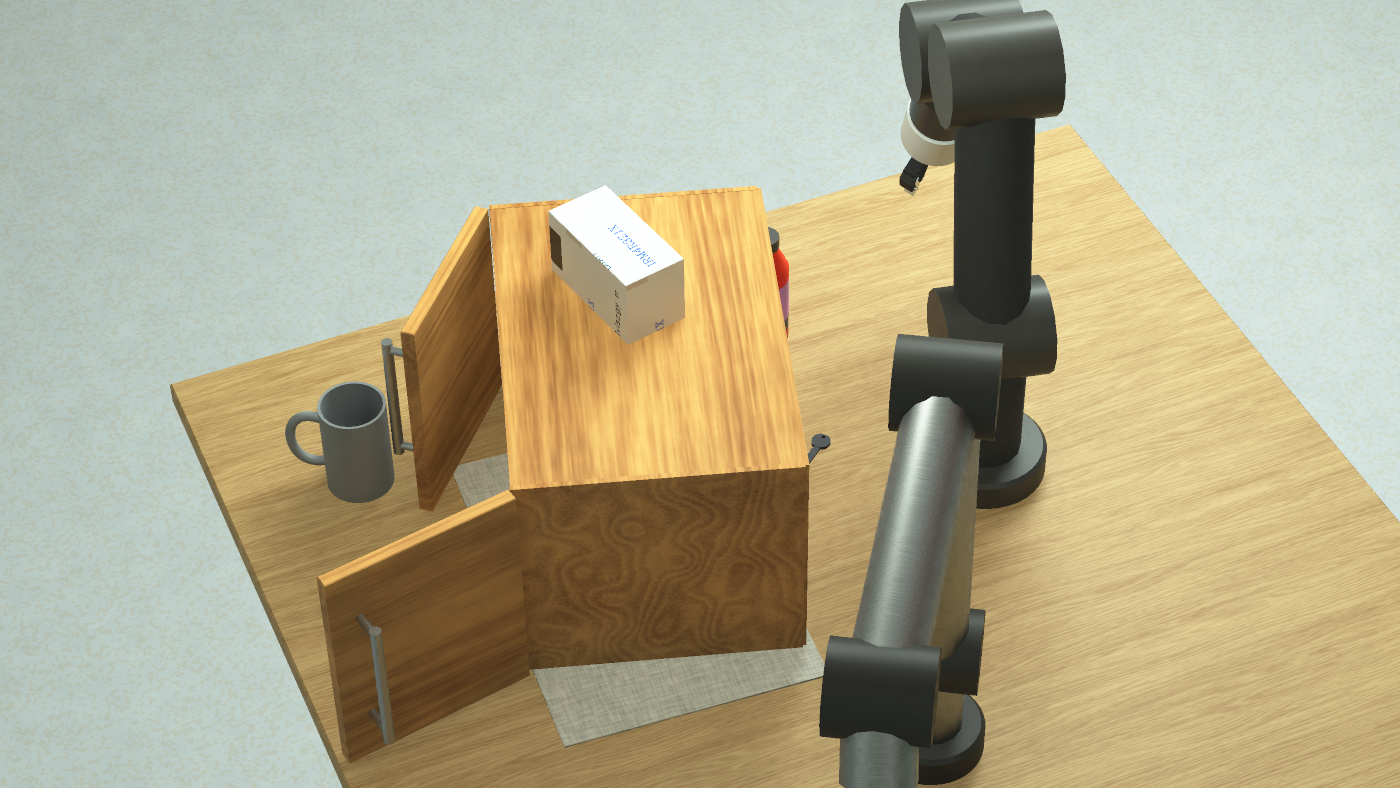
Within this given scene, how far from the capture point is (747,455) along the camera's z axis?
107.56 inches

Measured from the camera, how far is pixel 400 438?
118.10 inches

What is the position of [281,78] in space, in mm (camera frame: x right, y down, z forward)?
(-668, -503, 4870)

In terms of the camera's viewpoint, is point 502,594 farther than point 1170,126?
No

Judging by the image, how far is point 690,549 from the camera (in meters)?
2.78

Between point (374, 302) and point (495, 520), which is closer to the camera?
point (495, 520)

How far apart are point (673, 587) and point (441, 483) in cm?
32.8

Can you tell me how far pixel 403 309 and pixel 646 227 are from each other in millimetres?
1668

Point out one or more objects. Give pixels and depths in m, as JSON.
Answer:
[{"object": "box", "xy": [617, 264], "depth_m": 2.808}]

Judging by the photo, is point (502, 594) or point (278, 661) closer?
point (502, 594)

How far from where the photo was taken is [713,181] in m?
4.67

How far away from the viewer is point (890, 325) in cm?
321.4

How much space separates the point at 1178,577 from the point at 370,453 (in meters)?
0.80

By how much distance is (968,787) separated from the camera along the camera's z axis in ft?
9.07

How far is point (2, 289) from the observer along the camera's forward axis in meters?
4.51

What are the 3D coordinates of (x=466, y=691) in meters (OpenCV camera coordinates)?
(-0.216, 0.275, 2.822)

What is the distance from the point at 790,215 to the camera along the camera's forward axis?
3345mm

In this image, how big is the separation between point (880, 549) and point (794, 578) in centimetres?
50.3
